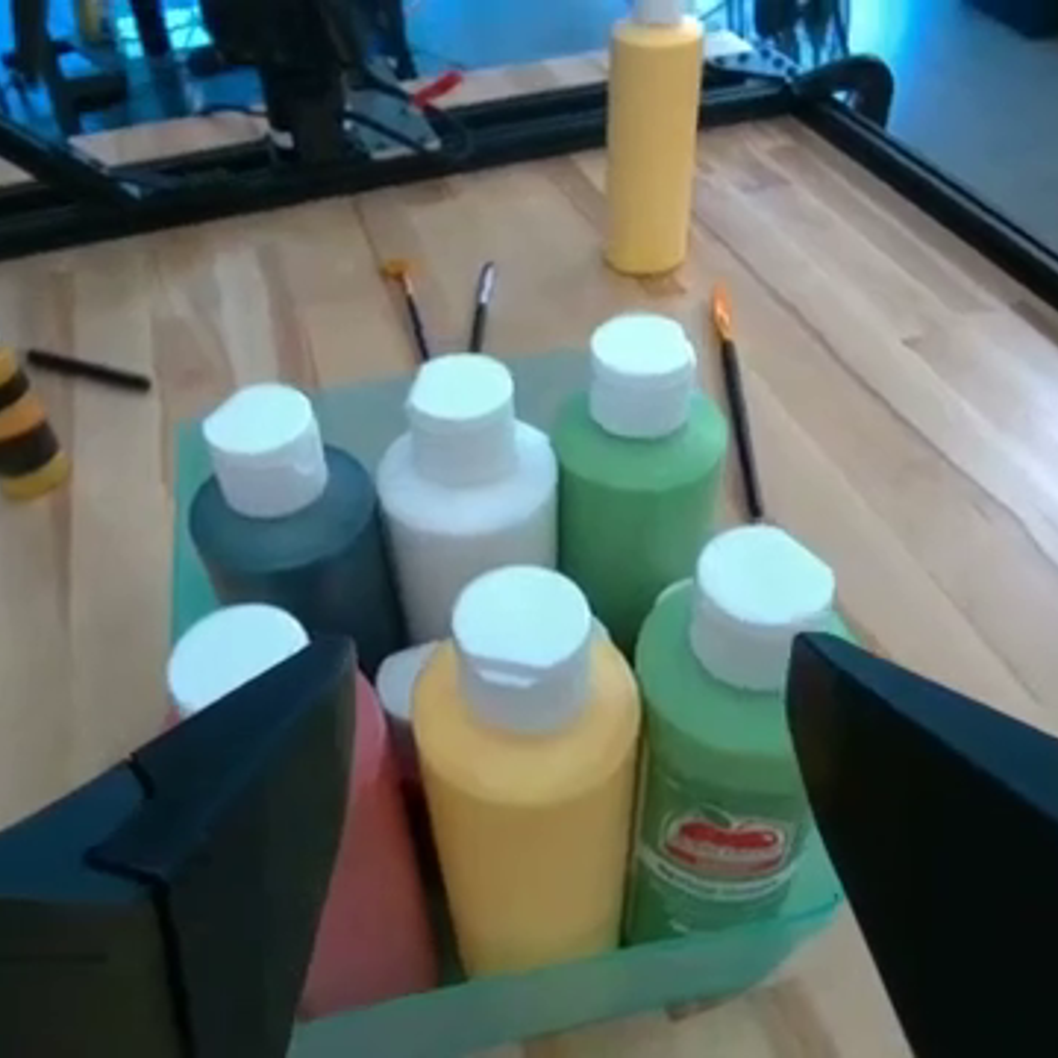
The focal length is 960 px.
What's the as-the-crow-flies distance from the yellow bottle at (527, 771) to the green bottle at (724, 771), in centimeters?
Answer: 4
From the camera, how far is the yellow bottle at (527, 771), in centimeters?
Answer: 19
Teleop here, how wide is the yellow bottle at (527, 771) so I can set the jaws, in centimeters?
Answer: 5
